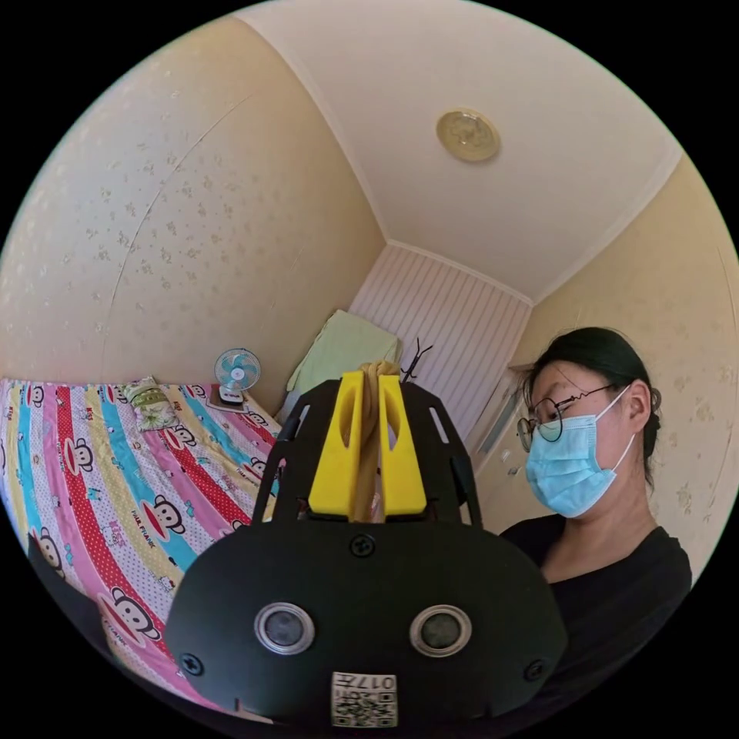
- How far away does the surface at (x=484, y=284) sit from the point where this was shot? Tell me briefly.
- Approximately 2.58 meters.
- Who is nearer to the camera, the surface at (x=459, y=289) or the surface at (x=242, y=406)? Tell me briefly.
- The surface at (x=242, y=406), it seems.
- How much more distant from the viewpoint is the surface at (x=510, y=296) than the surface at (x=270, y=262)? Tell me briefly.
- 0.88 meters more distance.
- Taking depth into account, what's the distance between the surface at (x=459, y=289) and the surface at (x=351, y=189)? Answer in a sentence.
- My estimate is 1.84 meters.
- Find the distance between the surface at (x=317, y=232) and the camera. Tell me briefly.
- Roughly 1.85 meters from the viewpoint.
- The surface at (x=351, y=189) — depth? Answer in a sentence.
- The depth is 1.83 meters.
